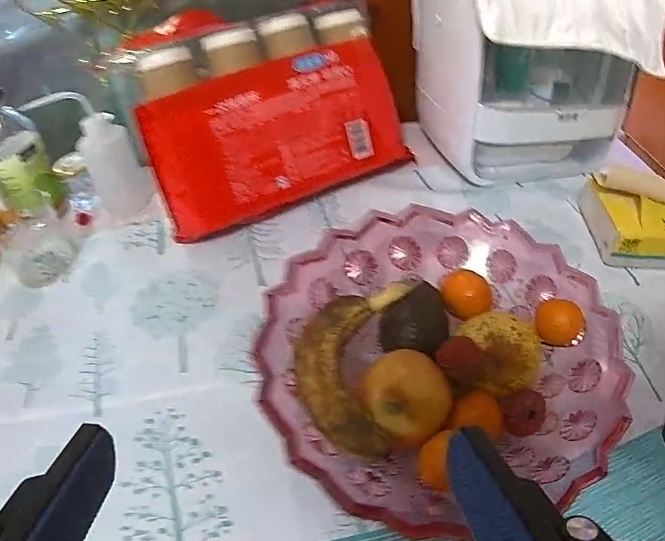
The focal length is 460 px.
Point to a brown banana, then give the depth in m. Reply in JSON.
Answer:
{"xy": [330, 377], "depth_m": 0.287}

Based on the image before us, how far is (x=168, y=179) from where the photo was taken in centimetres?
43.2

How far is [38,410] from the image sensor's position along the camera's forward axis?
34.2 cm

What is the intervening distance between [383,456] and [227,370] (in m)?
0.165

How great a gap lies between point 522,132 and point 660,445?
340mm

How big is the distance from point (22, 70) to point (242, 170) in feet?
1.199

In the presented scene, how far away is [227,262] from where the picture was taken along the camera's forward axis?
18.14 inches

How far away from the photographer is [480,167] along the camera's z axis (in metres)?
0.521

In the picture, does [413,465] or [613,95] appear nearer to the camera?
[413,465]

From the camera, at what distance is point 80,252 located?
0.486m

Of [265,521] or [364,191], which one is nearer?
[265,521]

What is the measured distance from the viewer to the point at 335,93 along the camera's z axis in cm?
46.6

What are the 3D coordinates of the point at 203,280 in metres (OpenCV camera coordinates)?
(-0.127, 0.009, 0.445)

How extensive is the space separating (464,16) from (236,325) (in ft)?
1.198

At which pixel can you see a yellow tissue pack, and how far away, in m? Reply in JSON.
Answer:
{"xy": [647, 233], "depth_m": 0.407}

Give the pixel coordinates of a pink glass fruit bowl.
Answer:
(590, 369)

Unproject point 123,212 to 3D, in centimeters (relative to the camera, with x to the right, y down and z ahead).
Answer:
(-25.2, -7.4, 52.1)

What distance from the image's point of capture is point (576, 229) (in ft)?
1.578

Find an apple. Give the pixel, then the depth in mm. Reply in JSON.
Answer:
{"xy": [406, 395], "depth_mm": 277}

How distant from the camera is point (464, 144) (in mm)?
489
